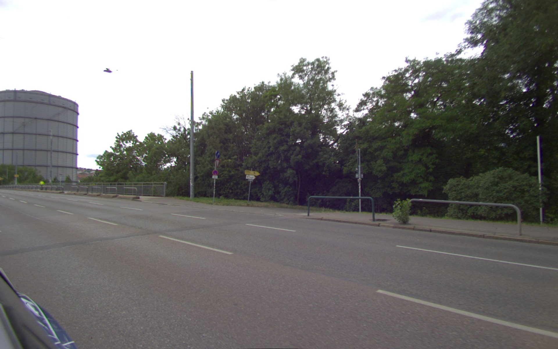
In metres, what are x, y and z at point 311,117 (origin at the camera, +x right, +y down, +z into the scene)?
(3.12, -4.54, 24.41)

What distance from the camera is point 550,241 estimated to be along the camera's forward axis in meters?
7.31

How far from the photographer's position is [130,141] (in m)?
40.5

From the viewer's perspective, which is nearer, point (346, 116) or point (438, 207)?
point (438, 207)

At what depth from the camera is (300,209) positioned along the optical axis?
78.0ft

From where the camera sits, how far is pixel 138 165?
131 feet

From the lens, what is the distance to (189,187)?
2848 centimetres

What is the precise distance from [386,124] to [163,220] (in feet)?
66.0

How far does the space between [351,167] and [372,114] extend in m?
7.73

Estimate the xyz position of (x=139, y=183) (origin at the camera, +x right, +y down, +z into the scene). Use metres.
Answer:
(-15.82, 1.13, 33.87)

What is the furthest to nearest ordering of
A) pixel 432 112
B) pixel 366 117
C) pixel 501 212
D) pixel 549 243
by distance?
pixel 366 117, pixel 432 112, pixel 501 212, pixel 549 243

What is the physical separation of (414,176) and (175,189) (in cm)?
2079

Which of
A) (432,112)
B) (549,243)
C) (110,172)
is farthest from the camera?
(110,172)

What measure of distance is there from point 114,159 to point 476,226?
40.7 meters

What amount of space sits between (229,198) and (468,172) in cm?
2109

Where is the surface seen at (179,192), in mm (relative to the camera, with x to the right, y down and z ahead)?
(-9228, 1787, 28161)

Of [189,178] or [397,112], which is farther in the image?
[189,178]

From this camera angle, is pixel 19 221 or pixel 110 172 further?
pixel 110 172

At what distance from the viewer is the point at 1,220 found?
12.1 metres

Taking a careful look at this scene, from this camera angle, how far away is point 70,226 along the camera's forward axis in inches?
382

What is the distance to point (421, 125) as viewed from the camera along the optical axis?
758 inches

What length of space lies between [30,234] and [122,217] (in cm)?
412

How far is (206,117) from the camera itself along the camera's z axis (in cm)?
3220
